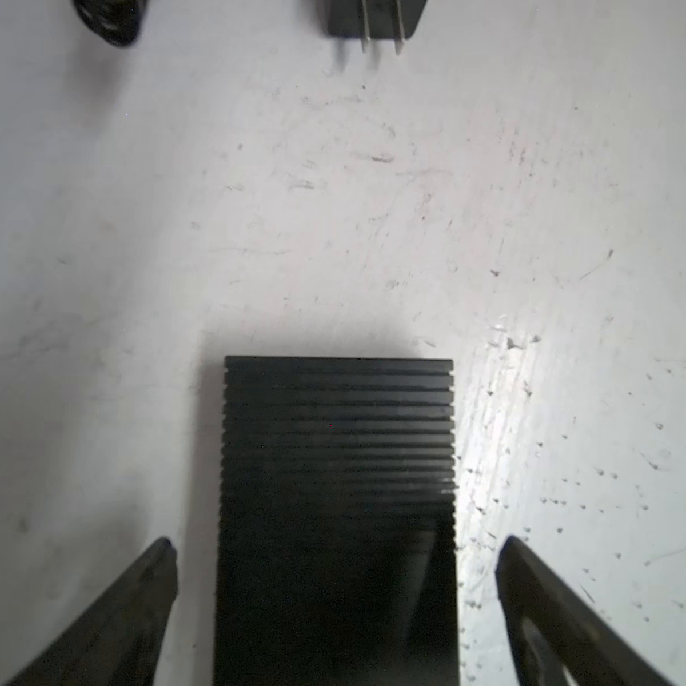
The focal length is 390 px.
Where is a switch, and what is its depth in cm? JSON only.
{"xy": [337, 475], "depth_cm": 10.6}
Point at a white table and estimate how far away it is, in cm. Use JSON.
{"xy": [26, 267], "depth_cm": 13.2}
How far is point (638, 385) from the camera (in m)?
0.143
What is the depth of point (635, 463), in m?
0.140
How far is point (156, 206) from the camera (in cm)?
13.8
